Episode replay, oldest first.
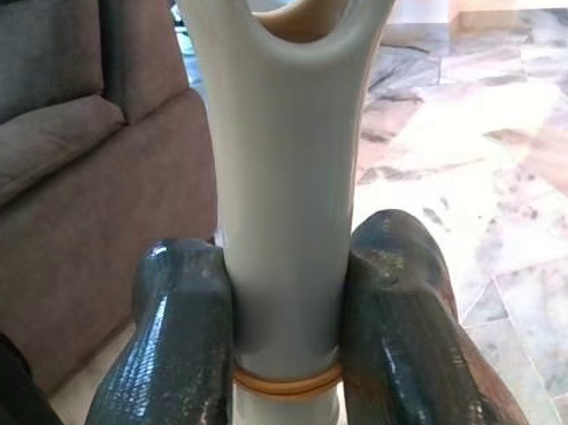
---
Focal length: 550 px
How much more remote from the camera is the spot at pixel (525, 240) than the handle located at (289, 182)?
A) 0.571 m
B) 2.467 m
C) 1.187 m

C

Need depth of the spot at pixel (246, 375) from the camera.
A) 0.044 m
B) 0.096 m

B

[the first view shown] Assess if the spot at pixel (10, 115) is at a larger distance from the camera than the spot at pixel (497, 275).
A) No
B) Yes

A

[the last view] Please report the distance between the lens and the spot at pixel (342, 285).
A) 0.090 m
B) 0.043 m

A

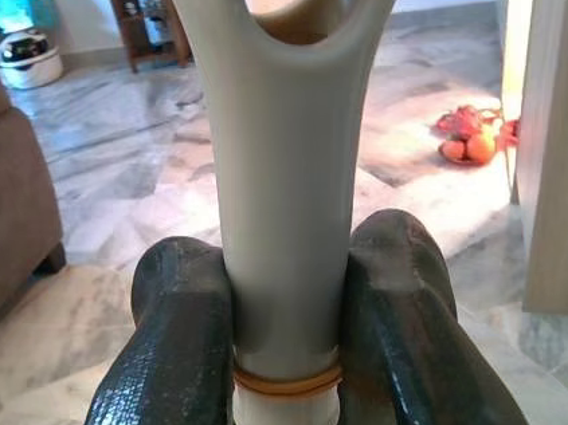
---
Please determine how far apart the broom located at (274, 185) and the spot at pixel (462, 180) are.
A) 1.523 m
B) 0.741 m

A

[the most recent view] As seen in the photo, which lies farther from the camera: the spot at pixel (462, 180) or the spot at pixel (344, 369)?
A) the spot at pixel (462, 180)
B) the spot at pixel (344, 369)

A

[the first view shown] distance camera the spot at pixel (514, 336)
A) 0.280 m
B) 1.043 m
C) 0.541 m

B

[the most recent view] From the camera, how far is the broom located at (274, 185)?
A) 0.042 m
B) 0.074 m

B

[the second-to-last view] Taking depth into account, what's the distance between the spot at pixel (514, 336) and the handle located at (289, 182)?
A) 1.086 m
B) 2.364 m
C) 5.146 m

A

